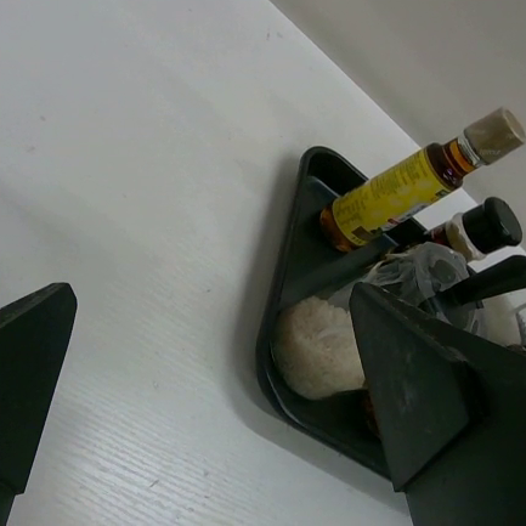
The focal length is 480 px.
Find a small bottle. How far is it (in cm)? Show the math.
Position in the image: (479, 231)
Endpoints: (454, 215), (477, 259)
Span in the image = √((477 − 454)² + (259 − 215)²) = 50 px
True span ≈ 3.8 cm
Distance from the camera = focal length × true span ÷ span in the image = 480 × 3.8 ÷ 50 = 36.5 cm
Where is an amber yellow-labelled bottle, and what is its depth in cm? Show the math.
Position in the image: (433, 173)
Endpoints: (326, 236), (518, 122)
Span in the image = √((518 − 326)² + (236 − 122)²) = 223 px
True span ≈ 15.1 cm
Distance from the camera = focal length × true span ÷ span in the image = 480 × 15.1 ÷ 223 = 32.5 cm
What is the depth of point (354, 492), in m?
0.289
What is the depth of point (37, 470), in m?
0.195
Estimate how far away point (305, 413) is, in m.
0.290
